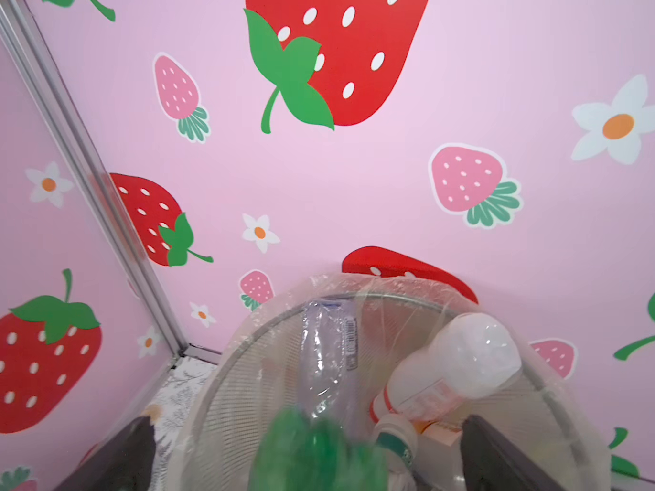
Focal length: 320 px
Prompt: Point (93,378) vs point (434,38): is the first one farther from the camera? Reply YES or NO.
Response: YES.

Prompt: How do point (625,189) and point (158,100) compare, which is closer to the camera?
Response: Looks like point (625,189).

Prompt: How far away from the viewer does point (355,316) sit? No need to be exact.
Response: 13 in or so.

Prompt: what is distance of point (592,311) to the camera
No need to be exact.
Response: I'd estimate 14 in.

